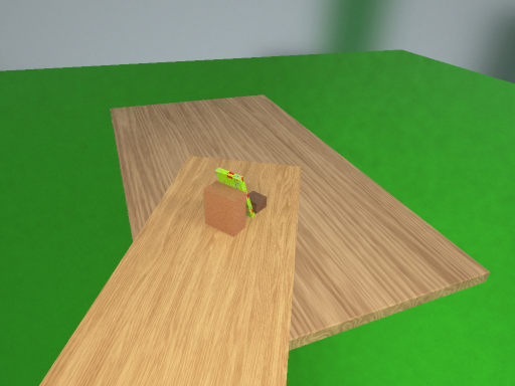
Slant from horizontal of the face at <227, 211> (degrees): 90
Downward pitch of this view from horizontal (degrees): 33
